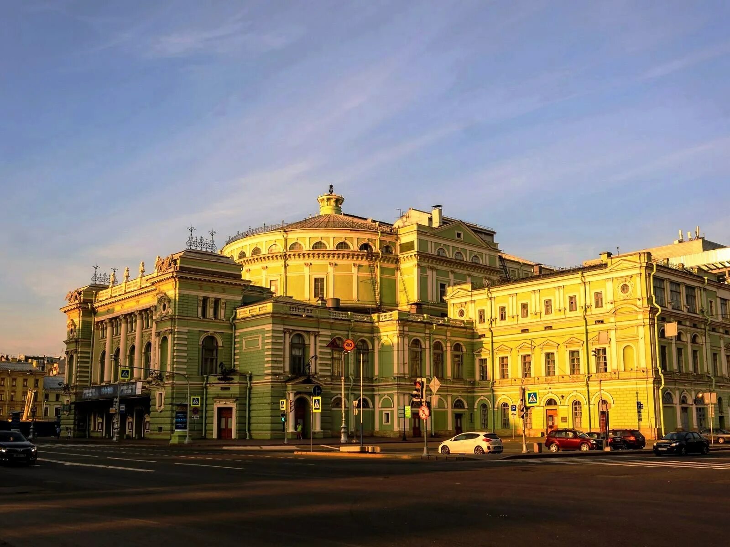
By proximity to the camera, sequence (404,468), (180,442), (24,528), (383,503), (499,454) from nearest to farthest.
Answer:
(24,528)
(383,503)
(404,468)
(499,454)
(180,442)

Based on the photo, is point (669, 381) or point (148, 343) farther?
point (148, 343)

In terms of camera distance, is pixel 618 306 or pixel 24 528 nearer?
pixel 24 528

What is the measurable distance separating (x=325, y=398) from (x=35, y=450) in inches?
1575

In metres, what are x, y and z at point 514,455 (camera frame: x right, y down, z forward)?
(8.31, 10.12, 42.83)

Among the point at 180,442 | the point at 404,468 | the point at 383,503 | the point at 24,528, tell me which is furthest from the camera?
the point at 180,442

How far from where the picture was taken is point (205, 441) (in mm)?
66556

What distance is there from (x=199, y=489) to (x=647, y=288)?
52461 mm

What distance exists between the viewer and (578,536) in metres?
14.3

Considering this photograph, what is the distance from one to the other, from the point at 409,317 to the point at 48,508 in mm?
58197

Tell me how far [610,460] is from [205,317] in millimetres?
45352

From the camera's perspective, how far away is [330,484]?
24.4m

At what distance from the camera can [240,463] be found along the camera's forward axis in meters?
36.2

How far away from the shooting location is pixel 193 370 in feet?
236

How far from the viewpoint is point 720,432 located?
68.1 m

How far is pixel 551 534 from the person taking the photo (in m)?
14.5

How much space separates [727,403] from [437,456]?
43244 mm

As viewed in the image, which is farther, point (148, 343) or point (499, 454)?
point (148, 343)

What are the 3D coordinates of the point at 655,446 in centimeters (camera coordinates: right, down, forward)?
(1621, 965, 4306)

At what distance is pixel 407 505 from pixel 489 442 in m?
26.3

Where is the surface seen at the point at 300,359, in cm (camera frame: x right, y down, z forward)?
(-605, 810, 7188)

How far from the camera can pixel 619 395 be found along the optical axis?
66463 mm

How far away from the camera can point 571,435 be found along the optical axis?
1946 inches
